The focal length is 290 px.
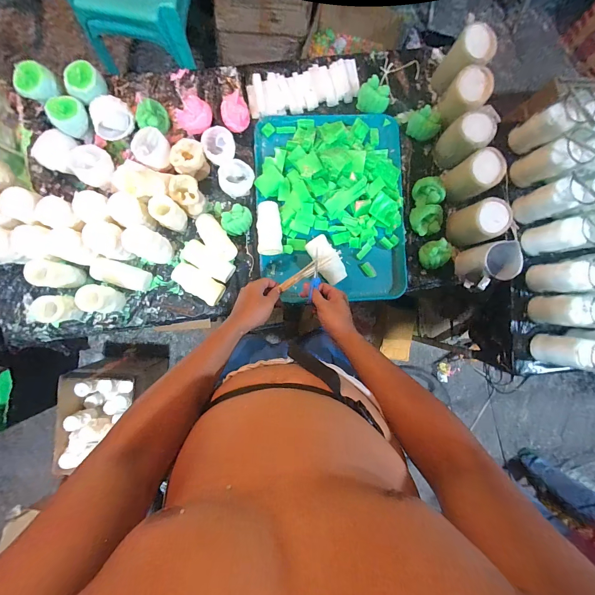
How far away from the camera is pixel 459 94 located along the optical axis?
0.597 metres

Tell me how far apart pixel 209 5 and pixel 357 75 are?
35.55 inches

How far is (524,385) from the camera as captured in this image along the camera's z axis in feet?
4.607

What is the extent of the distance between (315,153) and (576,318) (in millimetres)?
632

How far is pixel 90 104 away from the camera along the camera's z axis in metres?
0.612

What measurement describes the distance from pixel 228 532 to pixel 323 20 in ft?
5.679

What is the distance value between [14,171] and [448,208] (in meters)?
0.985

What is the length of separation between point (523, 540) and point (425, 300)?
0.891 m

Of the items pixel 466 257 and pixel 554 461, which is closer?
pixel 466 257

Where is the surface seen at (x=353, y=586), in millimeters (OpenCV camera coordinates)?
(35, 180, 180)

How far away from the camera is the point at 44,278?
1.843 feet

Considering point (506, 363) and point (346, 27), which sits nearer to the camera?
point (506, 363)

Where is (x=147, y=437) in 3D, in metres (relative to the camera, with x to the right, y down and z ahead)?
(-0.176, 0.164, 0.341)

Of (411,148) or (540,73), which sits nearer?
(411,148)

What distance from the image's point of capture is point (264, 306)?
0.552m

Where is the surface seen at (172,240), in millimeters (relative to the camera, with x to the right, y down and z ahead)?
(-294, -134, 680)

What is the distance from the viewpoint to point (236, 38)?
1144 mm

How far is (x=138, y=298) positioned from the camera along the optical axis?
66.2cm

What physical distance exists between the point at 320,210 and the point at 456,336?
27.39 inches

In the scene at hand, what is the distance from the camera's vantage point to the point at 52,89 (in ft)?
1.995

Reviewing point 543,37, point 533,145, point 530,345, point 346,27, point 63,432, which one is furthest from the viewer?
point 543,37

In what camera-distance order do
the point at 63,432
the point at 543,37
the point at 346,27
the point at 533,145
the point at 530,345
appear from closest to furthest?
the point at 533,145 → the point at 530,345 → the point at 63,432 → the point at 346,27 → the point at 543,37

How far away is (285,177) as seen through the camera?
2.215ft
